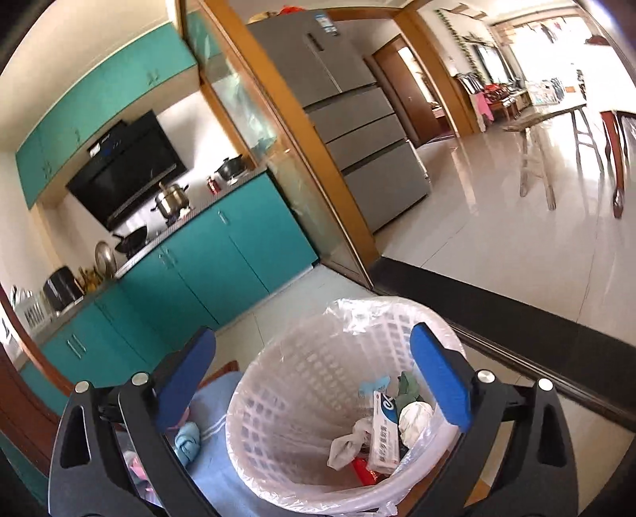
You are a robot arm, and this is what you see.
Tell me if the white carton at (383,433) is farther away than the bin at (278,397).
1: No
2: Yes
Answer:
1: No
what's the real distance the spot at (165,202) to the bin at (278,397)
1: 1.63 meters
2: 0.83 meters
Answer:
1: 1.63 meters
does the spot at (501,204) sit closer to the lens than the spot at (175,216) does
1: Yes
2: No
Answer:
1: Yes
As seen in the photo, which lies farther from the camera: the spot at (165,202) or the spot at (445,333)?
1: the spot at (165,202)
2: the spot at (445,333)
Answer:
1: the spot at (165,202)
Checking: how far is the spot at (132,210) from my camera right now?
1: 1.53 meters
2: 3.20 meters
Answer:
1: 1.53 meters
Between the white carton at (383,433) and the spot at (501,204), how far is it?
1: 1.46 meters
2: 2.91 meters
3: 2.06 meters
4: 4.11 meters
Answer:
1: 1.46 meters
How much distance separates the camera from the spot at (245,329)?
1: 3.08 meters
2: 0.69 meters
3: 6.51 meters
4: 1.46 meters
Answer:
4: 1.46 meters
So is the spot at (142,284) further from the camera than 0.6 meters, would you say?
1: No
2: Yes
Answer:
2: Yes
